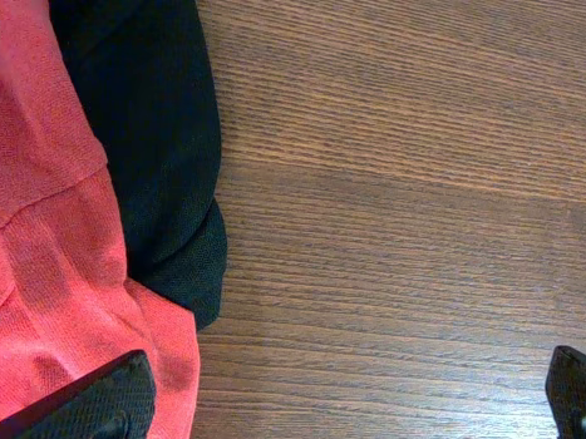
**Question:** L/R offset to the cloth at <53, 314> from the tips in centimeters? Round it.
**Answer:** left 9 cm

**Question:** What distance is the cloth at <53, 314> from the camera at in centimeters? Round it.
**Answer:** approx. 12 cm

